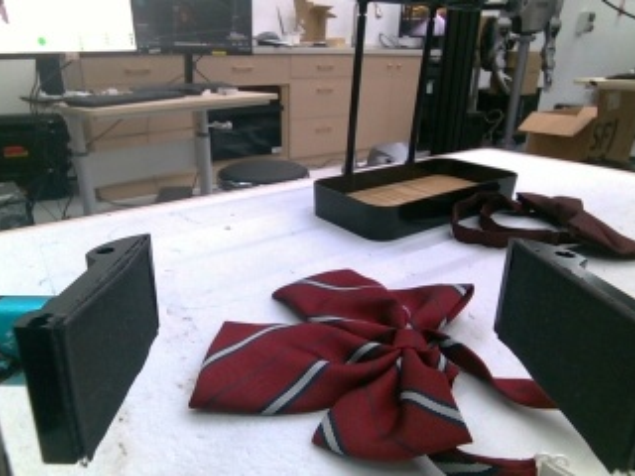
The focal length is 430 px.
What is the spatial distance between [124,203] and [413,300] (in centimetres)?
246.2

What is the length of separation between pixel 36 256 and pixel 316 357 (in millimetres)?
244

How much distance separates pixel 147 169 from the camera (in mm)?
1881

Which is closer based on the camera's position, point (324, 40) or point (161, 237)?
point (161, 237)

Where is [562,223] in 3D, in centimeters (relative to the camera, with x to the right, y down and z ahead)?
(20.6, -1.3, 38.0)

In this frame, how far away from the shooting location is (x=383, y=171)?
0.463 metres

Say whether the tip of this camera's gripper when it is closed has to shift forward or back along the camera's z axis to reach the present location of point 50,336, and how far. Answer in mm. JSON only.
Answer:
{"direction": "back", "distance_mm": 55}

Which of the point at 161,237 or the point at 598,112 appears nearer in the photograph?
the point at 161,237

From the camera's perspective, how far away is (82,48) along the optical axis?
57.66 inches

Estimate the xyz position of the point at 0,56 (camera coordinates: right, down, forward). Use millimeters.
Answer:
(-1009, -580, 1289)

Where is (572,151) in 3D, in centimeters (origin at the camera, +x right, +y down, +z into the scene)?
(118.4, -40.4, 209.7)

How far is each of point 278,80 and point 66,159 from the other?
138.6 centimetres

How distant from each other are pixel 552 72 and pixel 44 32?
3693 millimetres

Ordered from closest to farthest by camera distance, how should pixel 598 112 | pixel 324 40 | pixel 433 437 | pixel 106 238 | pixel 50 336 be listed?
pixel 50 336 → pixel 433 437 → pixel 106 238 → pixel 598 112 → pixel 324 40

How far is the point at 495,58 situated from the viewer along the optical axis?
333.5cm

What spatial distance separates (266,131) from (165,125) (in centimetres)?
70.9

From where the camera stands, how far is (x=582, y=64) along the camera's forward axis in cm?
399.3

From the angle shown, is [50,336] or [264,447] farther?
[264,447]

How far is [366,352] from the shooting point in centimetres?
20.3

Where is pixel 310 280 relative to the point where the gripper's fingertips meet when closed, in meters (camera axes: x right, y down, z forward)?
(-0.006, 0.019, 0.155)

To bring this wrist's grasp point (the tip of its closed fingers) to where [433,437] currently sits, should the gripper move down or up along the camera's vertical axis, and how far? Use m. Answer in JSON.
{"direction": "down", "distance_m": 0.060}

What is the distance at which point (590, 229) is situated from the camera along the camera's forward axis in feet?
1.121

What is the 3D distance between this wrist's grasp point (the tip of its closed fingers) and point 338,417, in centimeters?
8.3

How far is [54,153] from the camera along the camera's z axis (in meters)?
2.336

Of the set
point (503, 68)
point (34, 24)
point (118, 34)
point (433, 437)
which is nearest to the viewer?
point (433, 437)

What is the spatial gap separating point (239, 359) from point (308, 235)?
183 millimetres

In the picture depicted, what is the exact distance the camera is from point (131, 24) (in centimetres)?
157.8
